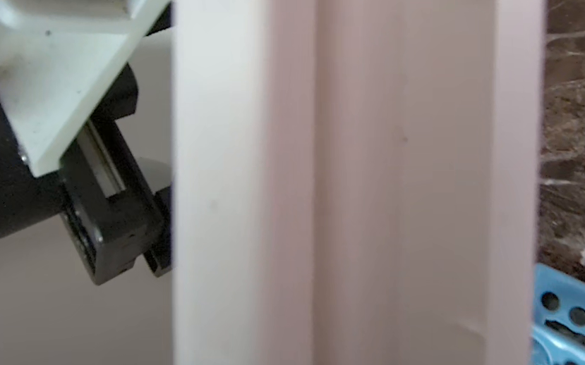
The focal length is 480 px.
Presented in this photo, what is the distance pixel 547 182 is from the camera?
0.602ft

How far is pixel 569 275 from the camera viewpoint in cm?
18.3

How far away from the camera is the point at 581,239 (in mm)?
178

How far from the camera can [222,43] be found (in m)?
0.049

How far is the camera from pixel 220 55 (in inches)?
1.96

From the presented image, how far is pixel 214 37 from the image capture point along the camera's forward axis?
5.0 centimetres

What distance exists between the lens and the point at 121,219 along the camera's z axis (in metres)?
0.161

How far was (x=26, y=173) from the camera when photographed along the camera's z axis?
159 mm

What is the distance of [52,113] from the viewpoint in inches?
5.62
